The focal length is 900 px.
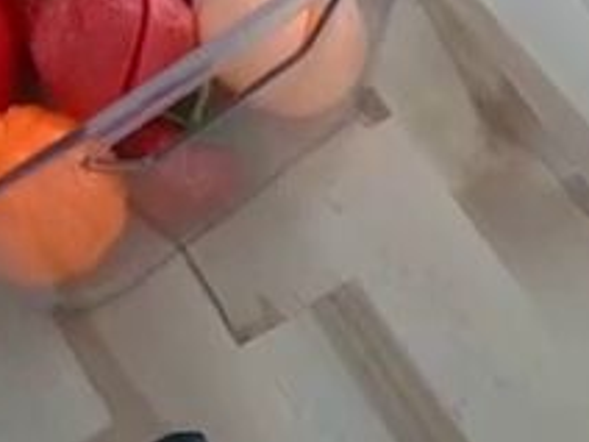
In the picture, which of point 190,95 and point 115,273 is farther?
point 115,273

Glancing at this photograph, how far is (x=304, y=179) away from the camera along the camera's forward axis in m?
0.314

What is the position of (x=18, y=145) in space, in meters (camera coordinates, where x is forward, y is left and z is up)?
(0.277, 0.077, 0.020)

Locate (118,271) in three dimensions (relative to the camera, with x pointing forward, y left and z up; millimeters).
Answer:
(295, 53, -16)

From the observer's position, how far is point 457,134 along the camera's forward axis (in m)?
0.319

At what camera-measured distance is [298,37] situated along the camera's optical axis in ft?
0.917

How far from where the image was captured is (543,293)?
0.966 ft

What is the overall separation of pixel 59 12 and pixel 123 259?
74 millimetres

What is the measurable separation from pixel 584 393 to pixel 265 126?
0.437 feet

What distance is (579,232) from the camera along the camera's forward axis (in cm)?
30.3

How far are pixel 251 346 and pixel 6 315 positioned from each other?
7.6cm

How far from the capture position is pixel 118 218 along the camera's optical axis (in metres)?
0.282

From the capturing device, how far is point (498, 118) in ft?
1.055

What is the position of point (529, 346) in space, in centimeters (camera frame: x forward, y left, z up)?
(28.7, -7.7, -4.0)

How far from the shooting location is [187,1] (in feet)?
0.998

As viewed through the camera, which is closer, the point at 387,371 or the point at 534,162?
the point at 387,371

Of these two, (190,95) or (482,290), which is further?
(482,290)

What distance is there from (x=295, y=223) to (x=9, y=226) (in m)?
0.088

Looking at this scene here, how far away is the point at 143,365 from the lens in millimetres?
291

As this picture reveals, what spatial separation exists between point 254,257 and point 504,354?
0.088m

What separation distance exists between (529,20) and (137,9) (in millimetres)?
144
